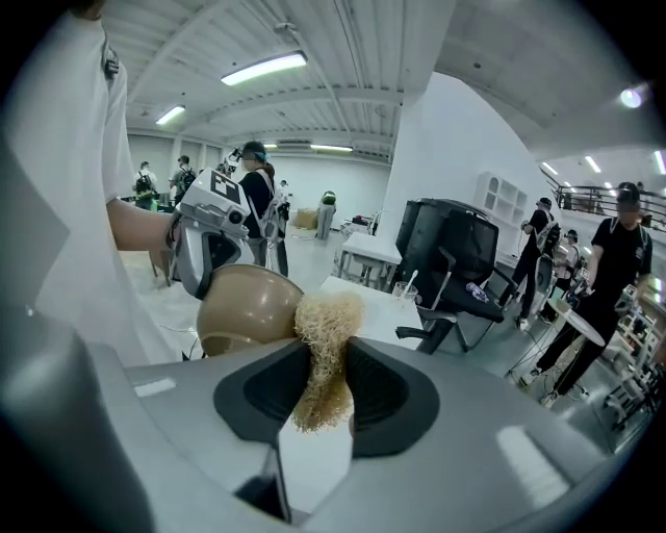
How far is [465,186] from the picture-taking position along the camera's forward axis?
5.073 feet

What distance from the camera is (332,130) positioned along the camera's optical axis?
132.70 inches

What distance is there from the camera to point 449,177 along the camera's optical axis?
1589mm

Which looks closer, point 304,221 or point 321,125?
point 321,125

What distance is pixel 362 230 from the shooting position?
2287mm

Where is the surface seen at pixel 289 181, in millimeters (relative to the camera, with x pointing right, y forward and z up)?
(-1360, 5022, 2718)

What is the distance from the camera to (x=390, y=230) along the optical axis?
1.842 m

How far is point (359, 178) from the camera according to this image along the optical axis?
4.575 metres

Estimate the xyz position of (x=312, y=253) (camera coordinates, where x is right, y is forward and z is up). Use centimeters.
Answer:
(-34.3, 322.7, 14.3)

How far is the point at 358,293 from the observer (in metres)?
0.658

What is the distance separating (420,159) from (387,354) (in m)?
2.251

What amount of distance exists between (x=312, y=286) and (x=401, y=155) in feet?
6.673

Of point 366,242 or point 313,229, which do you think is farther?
point 313,229

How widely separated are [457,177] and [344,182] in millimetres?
3635

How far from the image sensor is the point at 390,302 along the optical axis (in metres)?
0.617

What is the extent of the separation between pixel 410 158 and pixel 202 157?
5971 mm

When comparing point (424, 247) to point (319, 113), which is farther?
point (319, 113)

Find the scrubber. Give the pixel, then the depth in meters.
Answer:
(324, 337), 0.102 meters

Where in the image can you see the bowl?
(242,303)
